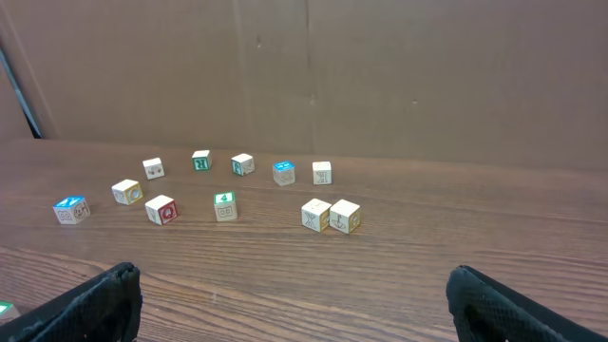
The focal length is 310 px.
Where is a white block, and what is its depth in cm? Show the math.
Position in the image: (315, 209)
Endpoints: (301, 210), (329, 219)
Size in pixels = sqrt((329 - 301)^2 + (219 - 210)^2) = 29 px
Real size ≈ 4.0 cm
Distance = focal length * real size / size in pixels = 310 * 4.0 / 29 = 42.8 cm
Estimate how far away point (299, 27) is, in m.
0.55
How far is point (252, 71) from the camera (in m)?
0.61
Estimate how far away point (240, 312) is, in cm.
30.5
